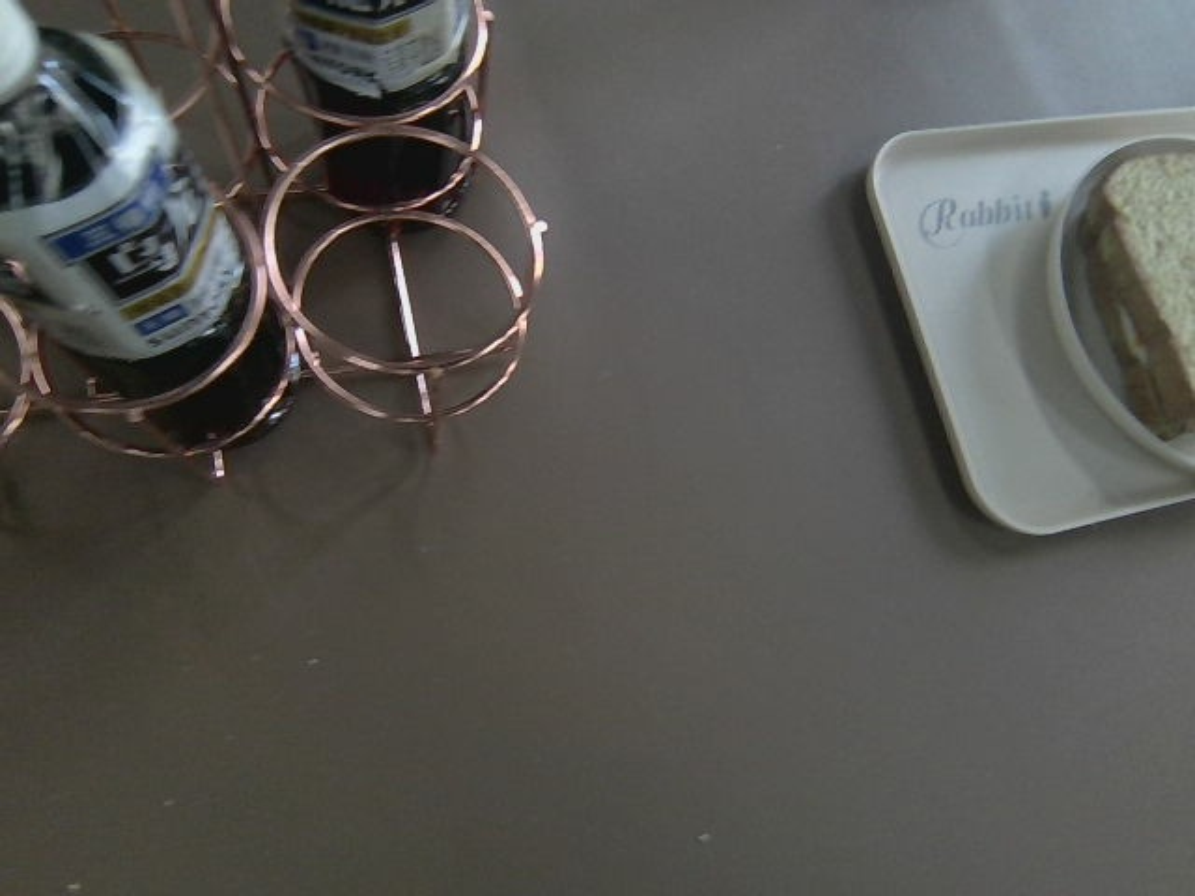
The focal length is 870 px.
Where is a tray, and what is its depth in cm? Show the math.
Position in the image: (968, 200)
Edge pixels: (1029, 121), (1063, 531)
Apparent size = √((1063 − 1029)² + (531 − 121)²) = 411 px
Real size ≈ 21.7 cm
Distance = focal length × real size ÷ apparent size = 870 × 21.7 ÷ 411 = 45.9 cm
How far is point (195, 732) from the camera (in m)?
0.39
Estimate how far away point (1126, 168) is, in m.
0.44
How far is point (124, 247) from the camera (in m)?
0.24
